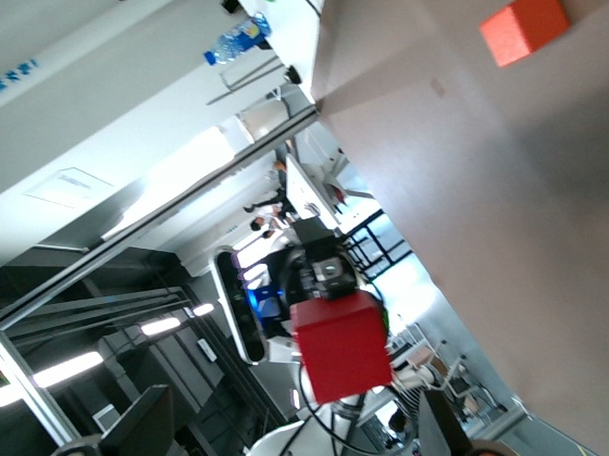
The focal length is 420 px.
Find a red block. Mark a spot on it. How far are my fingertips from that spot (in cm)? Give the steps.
Where the fingertips would meet: pixel (300, 399), depth: about 16.4 cm
Red block: pixel (340, 331), depth: about 28.3 cm
Ahead = object depth - fingertip depth = 28.3 - 16.4 = 11.9 cm
Right of the fingertips: about 2.0 cm
Down from the fingertips: about -0.2 cm
Total distance = sqrt(ahead^2 + right^2 + down^2) = sqrt(11.9^2 + 2.0^2 + (-0.2)^2) = 12.1 cm
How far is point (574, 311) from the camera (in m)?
0.679
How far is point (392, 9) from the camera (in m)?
0.621
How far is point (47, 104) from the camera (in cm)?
238.4
